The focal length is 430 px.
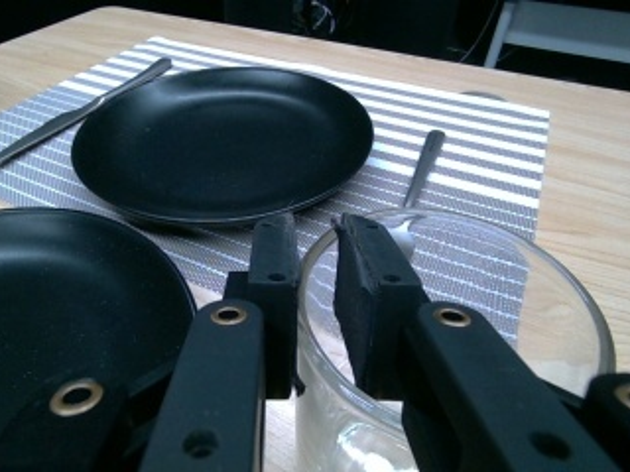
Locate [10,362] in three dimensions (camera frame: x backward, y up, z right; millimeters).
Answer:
(-179, -57, -136)

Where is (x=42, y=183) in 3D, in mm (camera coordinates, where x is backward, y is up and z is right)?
(-292, 38, -197)

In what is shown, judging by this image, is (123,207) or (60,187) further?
(60,187)

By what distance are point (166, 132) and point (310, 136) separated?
11.4 centimetres

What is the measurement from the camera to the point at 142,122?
13.20 inches

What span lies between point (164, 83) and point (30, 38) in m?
0.292

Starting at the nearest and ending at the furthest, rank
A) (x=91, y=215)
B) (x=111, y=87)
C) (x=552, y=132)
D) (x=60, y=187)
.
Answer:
(x=91, y=215)
(x=60, y=187)
(x=552, y=132)
(x=111, y=87)

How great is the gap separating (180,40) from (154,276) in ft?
1.354

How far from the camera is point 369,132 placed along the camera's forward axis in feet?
0.990

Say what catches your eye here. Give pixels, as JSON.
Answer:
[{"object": "clear drinking glass", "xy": [497, 325]}]

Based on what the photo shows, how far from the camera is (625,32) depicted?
1.446m

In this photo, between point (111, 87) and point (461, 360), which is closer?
point (461, 360)

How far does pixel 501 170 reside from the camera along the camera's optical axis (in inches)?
12.66

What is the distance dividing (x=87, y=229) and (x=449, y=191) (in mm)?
228

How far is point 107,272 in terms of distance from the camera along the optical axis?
7.98 inches

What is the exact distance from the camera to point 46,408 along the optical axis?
5.4 cm

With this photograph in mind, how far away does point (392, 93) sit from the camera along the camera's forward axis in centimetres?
40.9

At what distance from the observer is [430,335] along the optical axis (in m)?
0.070
